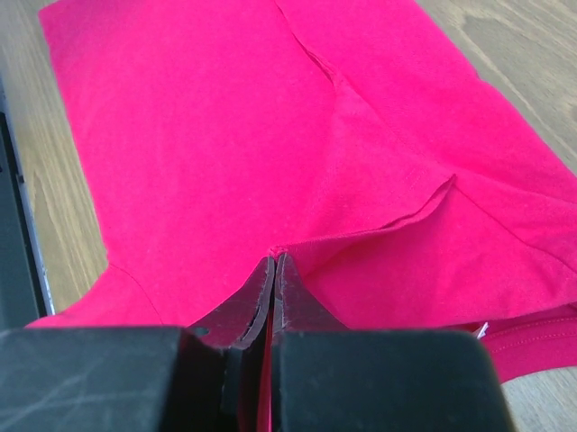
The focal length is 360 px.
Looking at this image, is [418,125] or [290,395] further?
[418,125]

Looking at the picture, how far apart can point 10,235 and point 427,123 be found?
0.459 metres

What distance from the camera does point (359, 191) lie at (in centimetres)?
26.5

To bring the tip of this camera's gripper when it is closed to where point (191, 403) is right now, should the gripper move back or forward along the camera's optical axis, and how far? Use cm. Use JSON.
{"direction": "back", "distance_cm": 11.2}

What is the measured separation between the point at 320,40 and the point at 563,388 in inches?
12.17

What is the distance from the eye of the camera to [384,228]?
0.249 metres

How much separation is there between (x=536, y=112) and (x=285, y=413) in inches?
11.35

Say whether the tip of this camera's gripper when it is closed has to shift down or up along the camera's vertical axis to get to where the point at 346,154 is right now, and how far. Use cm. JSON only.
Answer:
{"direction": "up", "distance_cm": 6.9}

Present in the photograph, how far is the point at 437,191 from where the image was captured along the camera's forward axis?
24.5 cm

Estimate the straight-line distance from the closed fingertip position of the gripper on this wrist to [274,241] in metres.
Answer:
0.138

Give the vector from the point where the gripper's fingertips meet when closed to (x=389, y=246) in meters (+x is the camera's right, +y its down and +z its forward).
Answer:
(0.074, 0.000, 0.099)

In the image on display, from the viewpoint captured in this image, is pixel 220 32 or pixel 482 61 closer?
pixel 482 61

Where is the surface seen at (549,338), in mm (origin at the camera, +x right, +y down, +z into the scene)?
(153, 71, 208)

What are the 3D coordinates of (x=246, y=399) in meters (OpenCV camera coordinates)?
(-0.007, 0.030, 0.059)

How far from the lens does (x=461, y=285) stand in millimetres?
228

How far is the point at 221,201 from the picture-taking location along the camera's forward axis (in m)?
0.315

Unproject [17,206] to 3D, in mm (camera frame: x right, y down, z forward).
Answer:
(-323, -14, 417)

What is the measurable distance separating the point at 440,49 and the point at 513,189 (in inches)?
4.90

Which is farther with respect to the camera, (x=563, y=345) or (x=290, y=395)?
(x=563, y=345)

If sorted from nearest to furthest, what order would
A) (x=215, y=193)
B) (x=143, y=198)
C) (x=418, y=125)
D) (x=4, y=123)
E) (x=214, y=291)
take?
(x=418, y=125) → (x=214, y=291) → (x=215, y=193) → (x=143, y=198) → (x=4, y=123)

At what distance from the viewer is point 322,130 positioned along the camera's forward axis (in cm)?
29.5

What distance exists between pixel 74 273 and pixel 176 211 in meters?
0.134

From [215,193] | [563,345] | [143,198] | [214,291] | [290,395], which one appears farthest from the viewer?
[143,198]

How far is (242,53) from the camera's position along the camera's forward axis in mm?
347

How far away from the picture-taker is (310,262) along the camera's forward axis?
0.240 meters

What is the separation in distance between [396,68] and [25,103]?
468 millimetres

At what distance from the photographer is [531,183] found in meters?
0.229
